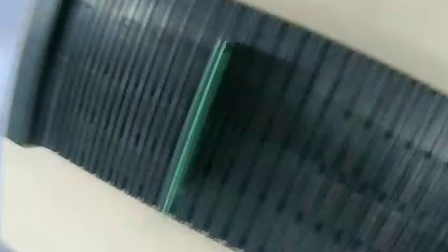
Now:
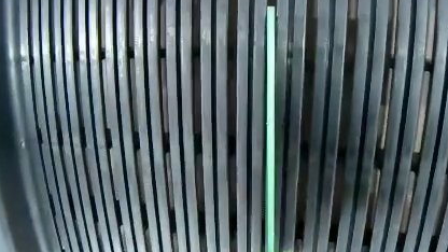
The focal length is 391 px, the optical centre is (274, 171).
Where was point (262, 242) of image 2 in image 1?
[184, 168]
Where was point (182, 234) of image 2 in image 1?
[140, 147]
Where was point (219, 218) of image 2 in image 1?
[165, 144]
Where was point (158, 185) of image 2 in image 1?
[139, 112]
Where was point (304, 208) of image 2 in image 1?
[215, 155]
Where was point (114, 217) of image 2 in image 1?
[103, 123]
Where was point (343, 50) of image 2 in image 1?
[265, 70]
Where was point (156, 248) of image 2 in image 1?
[121, 153]
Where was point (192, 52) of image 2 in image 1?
[186, 43]
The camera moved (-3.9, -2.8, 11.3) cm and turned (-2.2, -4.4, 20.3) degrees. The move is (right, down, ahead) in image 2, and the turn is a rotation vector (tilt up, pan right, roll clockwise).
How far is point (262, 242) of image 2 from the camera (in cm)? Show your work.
Same point in image 1: (184, 168)
Lens distortion: small
Corrected for the turn = (184, 168) rotated by (2.2, 4.4, -20.3) degrees = (216, 179)
Shift in y = 179 - 242 = -63 px
Pixels from centre = 179 - 171 = 8 px
Depth = (focal length * move down - pixels from centre * move ahead) / shift = (391 * (-2.8) - 8 * 11.3) / (-63) = (-1094.8 - 90.4) / (-63) = -1185.2 / (-63) = 18.8 cm
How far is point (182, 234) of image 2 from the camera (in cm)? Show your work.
Same point in image 1: (140, 147)
Lens distortion: too large to triangulate
Depth: about 19.1 cm
